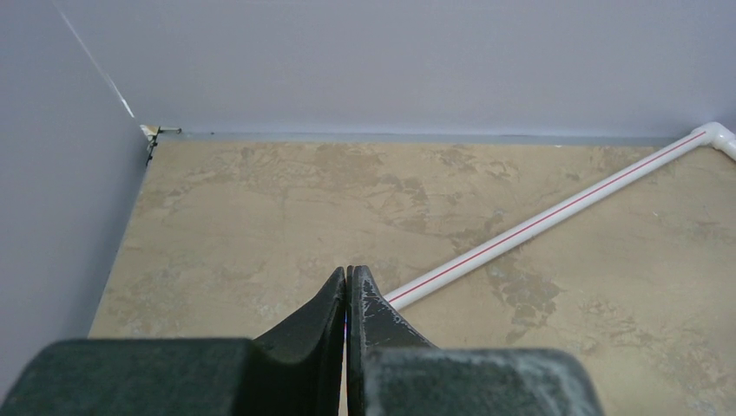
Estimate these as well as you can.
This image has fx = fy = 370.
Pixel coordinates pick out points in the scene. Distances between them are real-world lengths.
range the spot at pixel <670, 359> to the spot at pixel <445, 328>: 29 cm.
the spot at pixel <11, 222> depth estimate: 40 cm.
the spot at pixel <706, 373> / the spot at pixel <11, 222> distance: 84 cm.
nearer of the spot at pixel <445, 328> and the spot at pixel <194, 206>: The spot at pixel <445, 328>.
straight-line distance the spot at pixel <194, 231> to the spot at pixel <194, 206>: 4 cm.
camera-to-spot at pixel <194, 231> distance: 54 cm.
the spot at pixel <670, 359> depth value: 48 cm.
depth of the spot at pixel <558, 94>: 60 cm.
